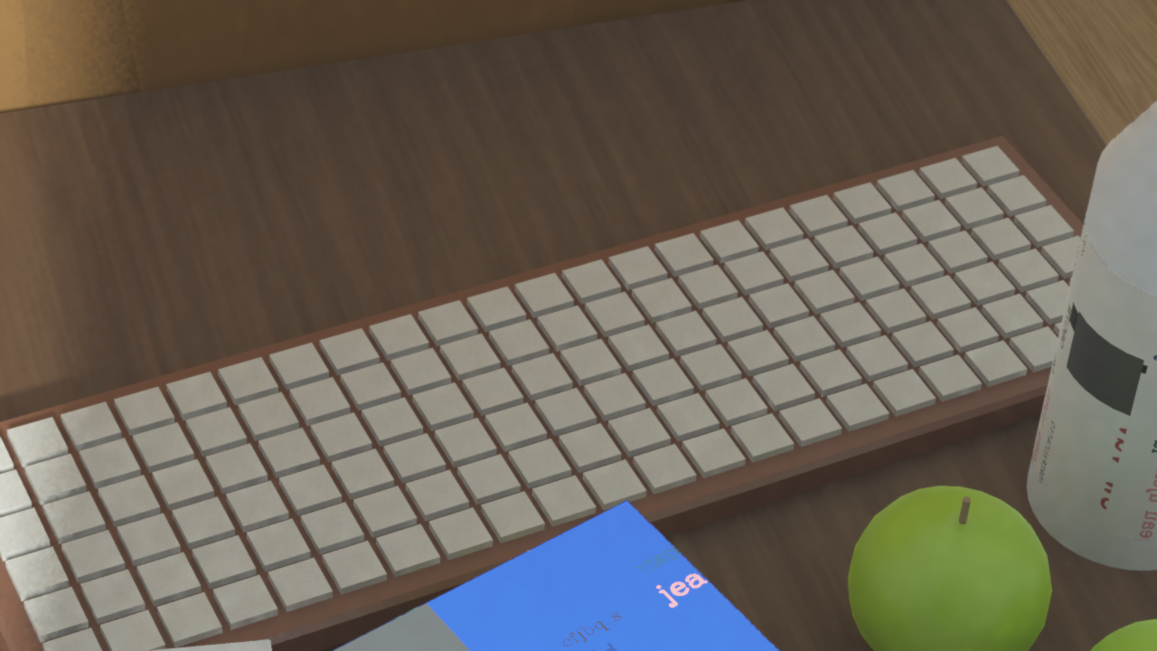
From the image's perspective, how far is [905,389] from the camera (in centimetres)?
102.4

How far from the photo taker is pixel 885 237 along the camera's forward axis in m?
1.08

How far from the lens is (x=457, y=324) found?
1036 mm

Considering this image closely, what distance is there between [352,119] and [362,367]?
0.513 feet

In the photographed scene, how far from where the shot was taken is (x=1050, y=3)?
248.6 cm

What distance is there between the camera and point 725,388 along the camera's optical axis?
1019 millimetres

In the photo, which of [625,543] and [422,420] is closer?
[625,543]

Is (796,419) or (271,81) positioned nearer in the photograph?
(796,419)

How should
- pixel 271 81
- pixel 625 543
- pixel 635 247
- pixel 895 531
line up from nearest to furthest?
pixel 625 543 < pixel 895 531 < pixel 635 247 < pixel 271 81

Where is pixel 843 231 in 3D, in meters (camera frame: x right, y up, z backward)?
(0.099, 0.035, -1.084)

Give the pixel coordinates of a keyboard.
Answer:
(537, 413)

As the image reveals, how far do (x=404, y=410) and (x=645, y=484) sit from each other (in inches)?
3.45

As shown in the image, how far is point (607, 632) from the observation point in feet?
1.91

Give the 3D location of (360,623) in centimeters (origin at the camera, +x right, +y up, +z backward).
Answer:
(-7.1, -9.6, -94.2)

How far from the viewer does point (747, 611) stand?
38.03 inches

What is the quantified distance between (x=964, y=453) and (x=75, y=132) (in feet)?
1.21

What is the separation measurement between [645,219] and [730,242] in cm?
4.6

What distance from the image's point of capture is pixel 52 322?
1.05 m
